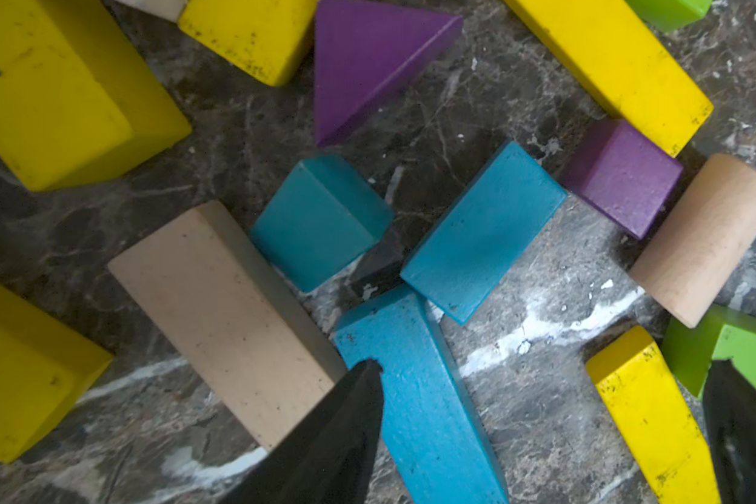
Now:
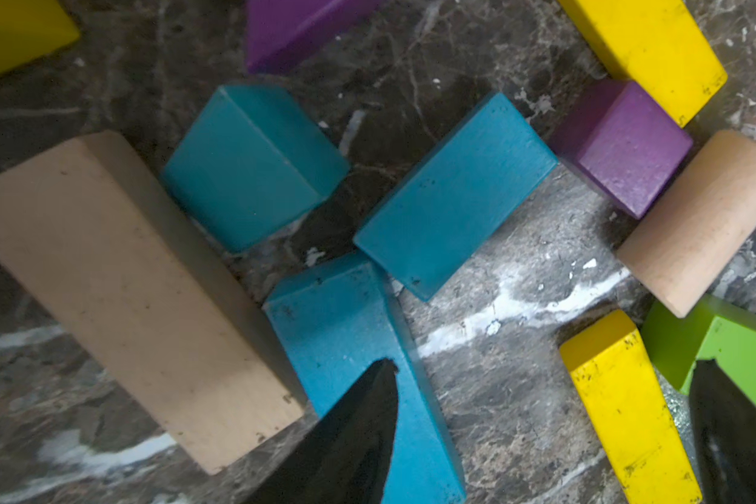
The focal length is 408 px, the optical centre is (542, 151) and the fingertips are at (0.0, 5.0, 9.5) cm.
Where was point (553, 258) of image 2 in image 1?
[573, 280]
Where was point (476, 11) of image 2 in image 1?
[489, 75]
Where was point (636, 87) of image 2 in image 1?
[627, 125]
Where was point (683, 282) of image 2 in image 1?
[689, 294]
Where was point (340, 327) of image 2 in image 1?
[393, 350]
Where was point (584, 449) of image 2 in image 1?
[618, 462]
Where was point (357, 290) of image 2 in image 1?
[406, 317]
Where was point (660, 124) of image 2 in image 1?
[650, 155]
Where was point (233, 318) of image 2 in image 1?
[308, 346]
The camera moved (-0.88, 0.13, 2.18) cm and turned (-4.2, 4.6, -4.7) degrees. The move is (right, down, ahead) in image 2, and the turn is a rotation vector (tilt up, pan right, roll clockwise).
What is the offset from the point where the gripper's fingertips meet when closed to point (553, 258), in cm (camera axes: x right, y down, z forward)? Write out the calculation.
In image 1: (573, 280)
Lens distortion: small
Without the rotation = (573, 280) rotated by (4.2, -4.6, 4.7) degrees = (531, 248)
Disparity in x = 531 − 553 = -22 px
Pixels from centre = 531 − 542 = -11 px
Depth = (focal length × move right − pixels from centre × move ahead) ÷ disparity = (408 × (-0.88) − (-11) × 2.18) ÷ (-22) = (-359.04 − (-23.98)) ÷ (-22) = -335.06 ÷ (-22) = 15.2 cm
Right of the camera ≈ 0.4 cm
Down from the camera ≈ 3.7 cm
Offset = (right, down, depth) − fingertips = (0.4, 3.7, 15.2) − (0.0, 5.0, 9.5) = (0.4, -1.3, 5.7) cm
Would the fingertips close on that exact spot? no
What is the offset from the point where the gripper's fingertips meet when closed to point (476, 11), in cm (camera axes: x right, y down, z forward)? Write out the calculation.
In image 1: (489, 75)
Lens distortion: small, but non-square pixels can throw off triangulation
Estimated depth ≈ 13.1 cm
Right of the camera ≈ -2.1 cm
Down from the camera ≈ -4.2 cm
Offset = (right, down, depth) − fingertips = (-2.1, -4.2, 13.1) − (0.0, 5.0, 9.5) = (-2.1, -9.2, 3.6) cm
Would the fingertips close on that exact spot? no
